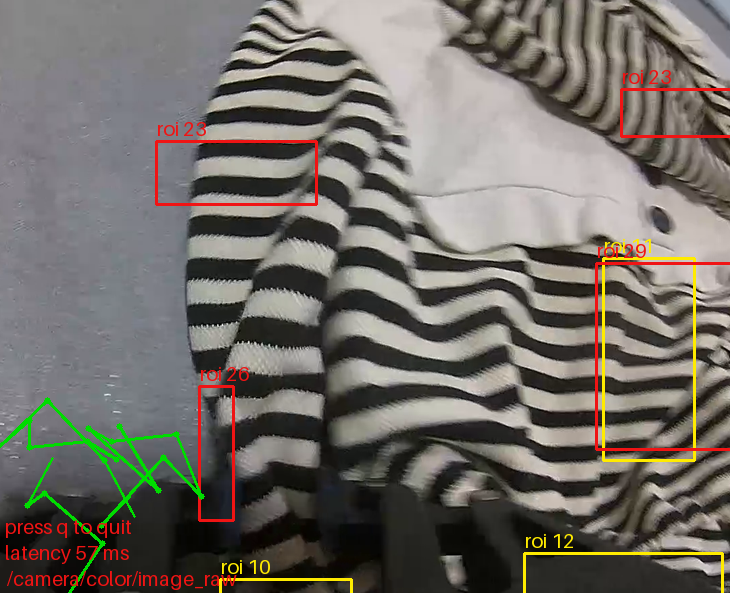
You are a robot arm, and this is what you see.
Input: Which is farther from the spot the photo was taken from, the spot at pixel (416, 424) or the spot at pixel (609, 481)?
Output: the spot at pixel (609, 481)
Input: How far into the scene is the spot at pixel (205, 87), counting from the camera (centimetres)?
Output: approx. 20.9 centimeters
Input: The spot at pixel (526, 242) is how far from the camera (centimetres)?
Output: approx. 22.6 centimeters
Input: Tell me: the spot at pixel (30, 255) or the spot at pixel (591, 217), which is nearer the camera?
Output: the spot at pixel (30, 255)
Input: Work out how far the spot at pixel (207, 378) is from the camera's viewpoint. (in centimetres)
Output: approx. 16.8 centimeters
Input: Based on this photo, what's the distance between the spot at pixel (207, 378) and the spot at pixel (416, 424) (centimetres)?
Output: approx. 7.4 centimeters
